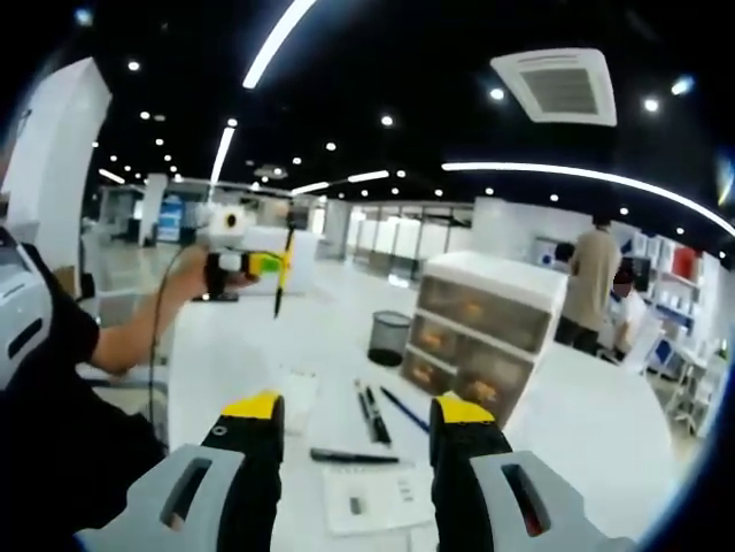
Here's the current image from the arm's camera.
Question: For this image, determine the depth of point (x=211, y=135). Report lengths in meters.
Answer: Around 3.154 m.

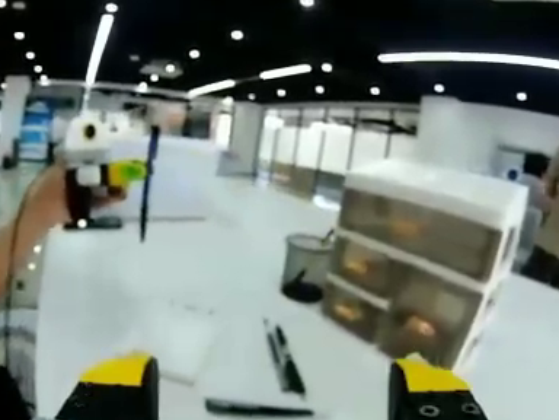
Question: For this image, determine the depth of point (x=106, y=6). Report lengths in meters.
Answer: Around 2.794 m.

